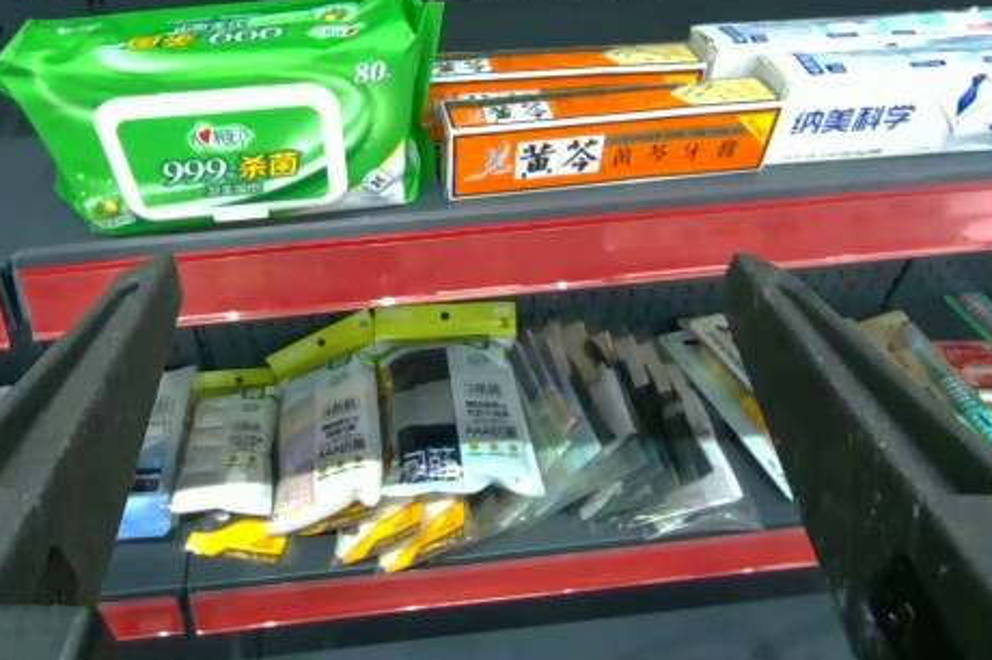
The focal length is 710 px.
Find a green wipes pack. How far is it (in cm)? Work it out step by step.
Position in the image: (225, 111)
Edges: (207, 6), (229, 221)
Size in pixels = √((229 - 207)² + (221 - 6)²) = 216 px
Physical size ≈ 11.5 cm
Depth = focal length × physical size / size in pixels = 710 × 11.5 / 216 = 37.8 cm
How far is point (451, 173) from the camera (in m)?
0.415
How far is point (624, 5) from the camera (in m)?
0.636
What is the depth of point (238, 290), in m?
0.414
